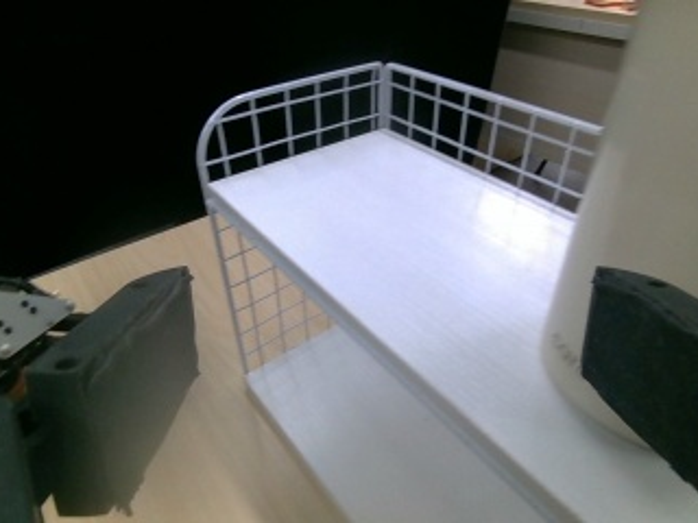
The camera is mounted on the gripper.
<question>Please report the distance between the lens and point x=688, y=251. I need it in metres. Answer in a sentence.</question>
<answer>From where the picture was taken, point x=688, y=251 is about 0.125 m away.</answer>
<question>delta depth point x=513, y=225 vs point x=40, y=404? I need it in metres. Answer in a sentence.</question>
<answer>The depth gap between point x=40, y=404 and the farther point x=513, y=225 is 0.199 m.</answer>
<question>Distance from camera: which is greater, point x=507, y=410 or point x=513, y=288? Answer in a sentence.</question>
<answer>Between point x=507, y=410 and point x=513, y=288, the one lying at greater depth is point x=513, y=288.</answer>
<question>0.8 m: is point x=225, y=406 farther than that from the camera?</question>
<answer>no</answer>
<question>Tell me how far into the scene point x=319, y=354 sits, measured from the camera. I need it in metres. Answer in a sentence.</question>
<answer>The z-distance from the camera to point x=319, y=354 is 0.441 m.</answer>
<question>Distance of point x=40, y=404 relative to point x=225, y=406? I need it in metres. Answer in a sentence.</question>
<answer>The 3D distance between point x=225, y=406 and point x=40, y=404 comes to 0.375 m.</answer>
